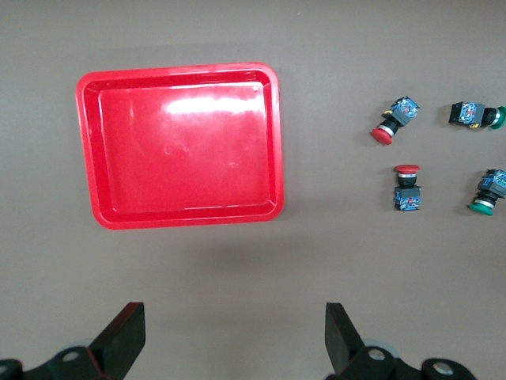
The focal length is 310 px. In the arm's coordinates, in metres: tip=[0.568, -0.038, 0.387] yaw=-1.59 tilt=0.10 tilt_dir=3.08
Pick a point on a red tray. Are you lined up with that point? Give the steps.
Red tray: pixel (182, 142)
Where the gripper would land: (250, 187)
Error right in the image: about -0.117 m
Error up in the image: about 0.082 m
Image right, in the arm's axes = (cos(yaw), sin(yaw)) = (cos(-1.59), sin(-1.59)) = (-0.019, -1.000)
Image up, in the arm's axes = (-sin(yaw), cos(yaw)) = (1.000, -0.019)
Move = error right * image right + error up * image up = -0.117 * (-0.019, -1.000) + 0.082 * (1.000, -0.019) = (0.084, 0.115) m
Goal = tip + move = (0.568, -0.038) + (0.084, 0.115) = (0.652, 0.077) m
Distance to move = sqrt(0.084^2 + 0.115^2) = 0.142 m
Lined up (within 0.02 m)? 0.142 >= 0.02, so no
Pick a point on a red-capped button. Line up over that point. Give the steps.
Red-capped button: pixel (382, 136)
Where the gripper would land: (250, 187)
Error right in the image: about 0.222 m
Error up in the image: about 0.084 m
Image right, in the arm's axes = (cos(yaw), sin(yaw)) = (cos(-1.59), sin(-1.59)) = (-0.019, -1.000)
Image up, in the arm's axes = (-sin(yaw), cos(yaw)) = (1.000, -0.019)
Move = error right * image right + error up * image up = 0.222 * (-0.019, -1.000) + 0.084 * (1.000, -0.019) = (0.080, -0.224) m
Goal = tip + move = (0.568, -0.038) + (0.080, -0.224) = (0.648, -0.262) m
Distance to move = sqrt(0.080^2 + (-0.224)^2) = 0.238 m
Already lined up (within 0.02 m)? 0.238 >= 0.02, so no
